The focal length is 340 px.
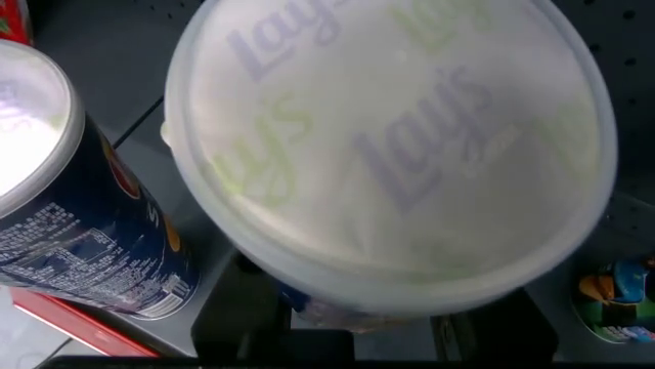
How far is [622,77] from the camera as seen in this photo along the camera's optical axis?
0.24m

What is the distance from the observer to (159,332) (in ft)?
0.85

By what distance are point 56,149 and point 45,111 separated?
1.3cm

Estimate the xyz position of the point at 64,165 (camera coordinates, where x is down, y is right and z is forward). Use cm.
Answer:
(-0.6, -7.8, 10.0)

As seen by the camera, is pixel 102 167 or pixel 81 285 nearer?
pixel 102 167

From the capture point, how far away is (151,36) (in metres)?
0.41

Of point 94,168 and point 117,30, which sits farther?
point 117,30

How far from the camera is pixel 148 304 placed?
8.56 inches

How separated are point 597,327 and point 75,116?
398 millimetres

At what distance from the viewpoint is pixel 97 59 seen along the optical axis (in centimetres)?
38.3

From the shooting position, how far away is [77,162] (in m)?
0.10

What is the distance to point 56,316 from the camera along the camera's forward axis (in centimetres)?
27.5

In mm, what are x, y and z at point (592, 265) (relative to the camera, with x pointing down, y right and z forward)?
(82, 267, 329)

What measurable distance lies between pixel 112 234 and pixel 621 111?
1.136 ft

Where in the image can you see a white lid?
[389,144]

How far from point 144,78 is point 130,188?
28.9 cm

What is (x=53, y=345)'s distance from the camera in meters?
0.28

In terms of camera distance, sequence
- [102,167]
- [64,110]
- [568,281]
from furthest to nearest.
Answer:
[568,281] → [102,167] → [64,110]
